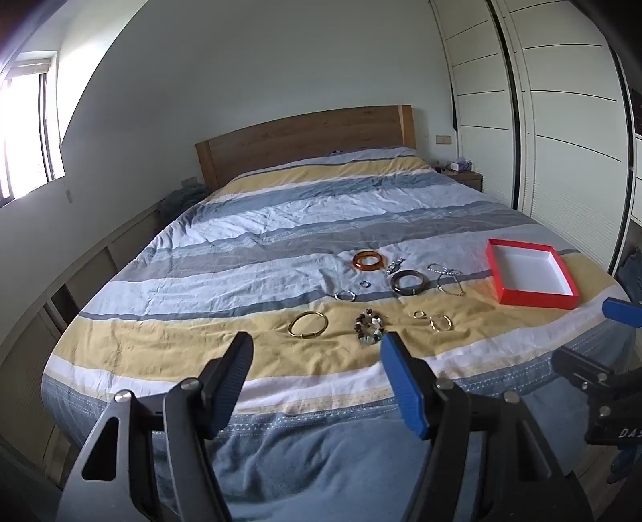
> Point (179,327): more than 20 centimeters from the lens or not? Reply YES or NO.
YES
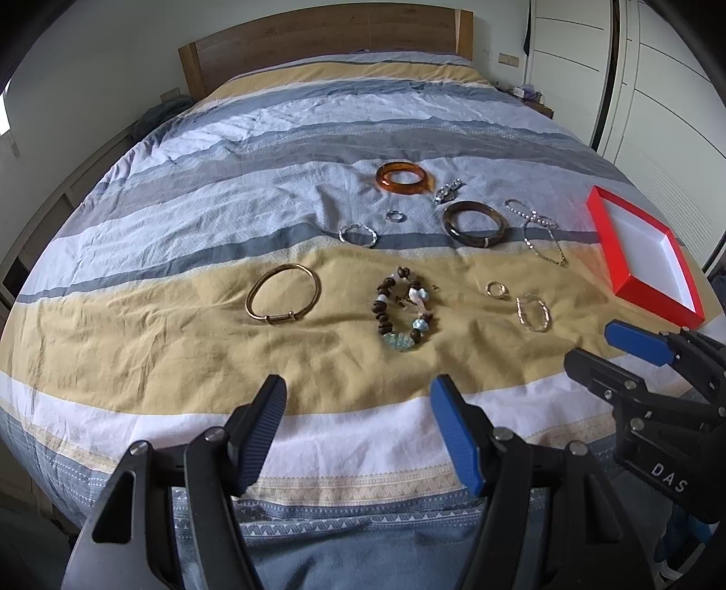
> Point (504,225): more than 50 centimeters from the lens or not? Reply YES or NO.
NO
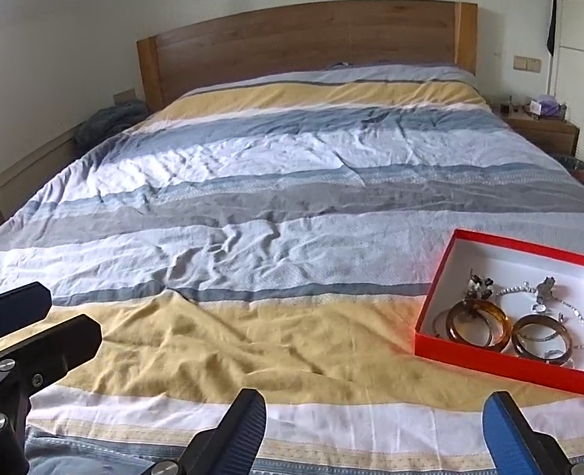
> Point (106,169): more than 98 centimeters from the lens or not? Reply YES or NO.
YES
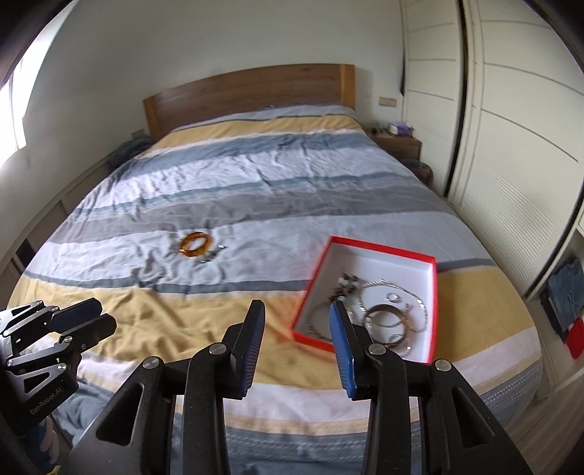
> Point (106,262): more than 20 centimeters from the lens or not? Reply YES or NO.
YES
